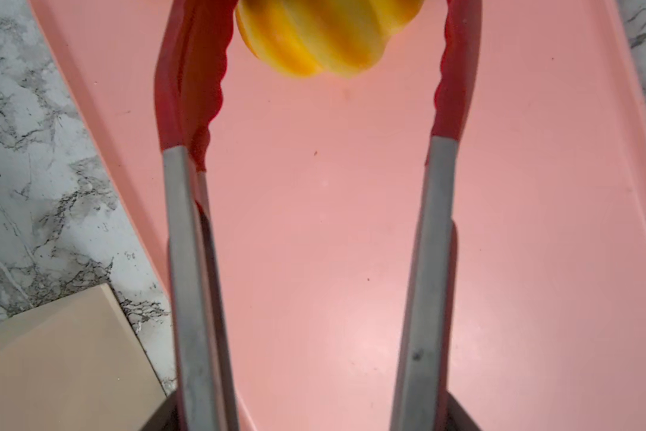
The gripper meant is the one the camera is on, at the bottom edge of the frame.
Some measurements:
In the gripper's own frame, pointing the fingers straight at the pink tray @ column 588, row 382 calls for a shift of 13.2 centimeters to the right and 7.5 centimeters down.
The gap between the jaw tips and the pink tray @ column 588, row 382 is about 16.6 centimeters.
